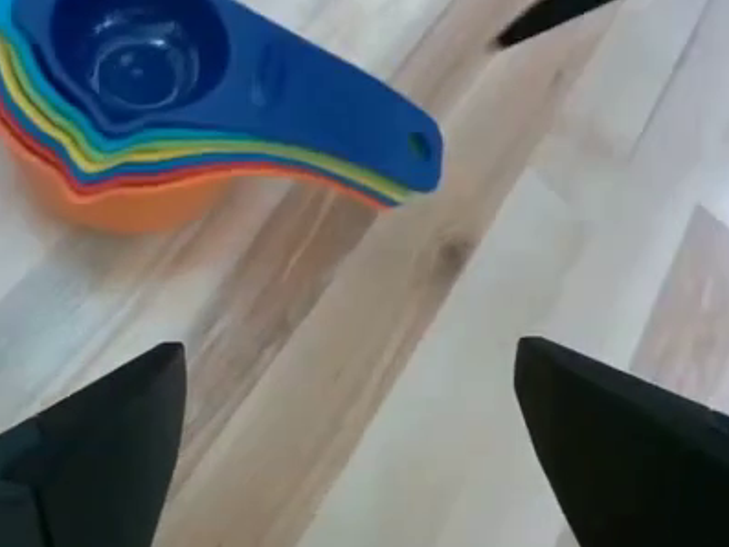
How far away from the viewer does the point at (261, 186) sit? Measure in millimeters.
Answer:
240 millimeters
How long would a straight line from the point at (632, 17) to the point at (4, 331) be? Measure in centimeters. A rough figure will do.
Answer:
37 centimeters
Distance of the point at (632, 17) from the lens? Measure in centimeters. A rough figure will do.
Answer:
36 centimeters
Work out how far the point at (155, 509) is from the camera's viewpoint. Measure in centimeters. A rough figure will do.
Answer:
9 centimeters
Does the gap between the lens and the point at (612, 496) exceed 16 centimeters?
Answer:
Nope
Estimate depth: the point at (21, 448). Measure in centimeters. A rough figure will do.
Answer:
6 centimeters
